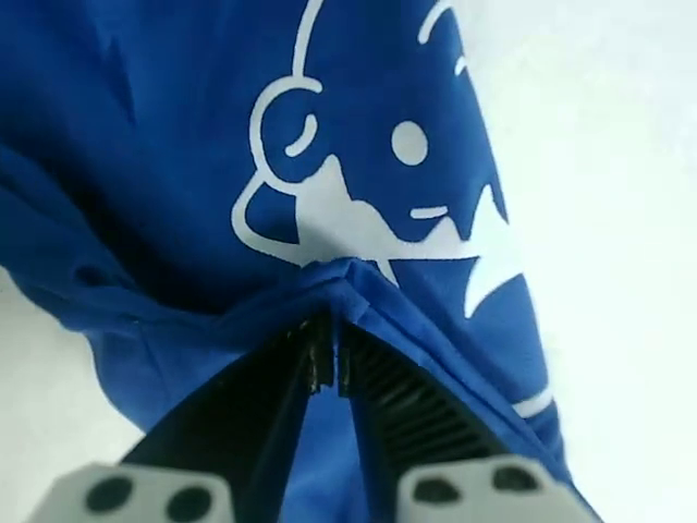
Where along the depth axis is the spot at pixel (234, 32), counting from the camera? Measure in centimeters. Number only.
11.7
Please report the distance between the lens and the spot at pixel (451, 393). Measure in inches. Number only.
4.0
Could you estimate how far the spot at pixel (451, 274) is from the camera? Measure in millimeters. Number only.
138
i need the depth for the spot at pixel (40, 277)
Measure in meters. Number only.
0.116
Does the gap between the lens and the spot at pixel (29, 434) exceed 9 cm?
yes
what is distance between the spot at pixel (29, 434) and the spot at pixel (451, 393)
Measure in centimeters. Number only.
11.6
